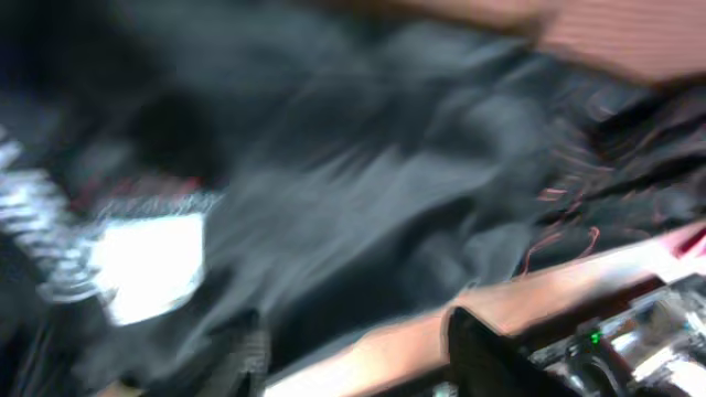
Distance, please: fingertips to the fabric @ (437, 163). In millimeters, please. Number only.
95
